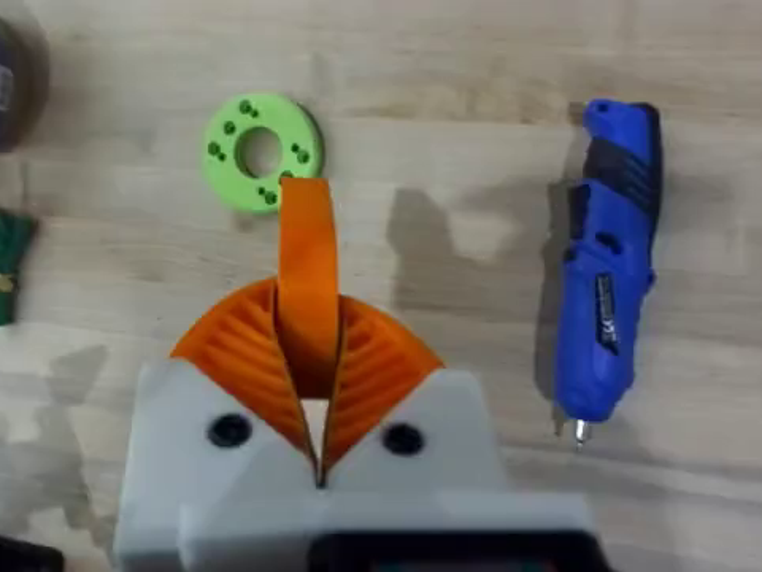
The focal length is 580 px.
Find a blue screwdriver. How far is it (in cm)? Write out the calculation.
Pixel: (615, 199)
Opposite edges: (595, 421), (623, 103)
Size in pixels = √((623 − 595)² + (421 − 103)²) = 319 px
Actual size ≈ 19.8 cm
Depth = focal length × actual size ÷ size in pixels = 580 × 19.8 ÷ 319 = 36.0 cm
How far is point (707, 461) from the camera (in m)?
0.387
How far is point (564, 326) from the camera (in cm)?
37.1
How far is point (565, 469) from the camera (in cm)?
40.7
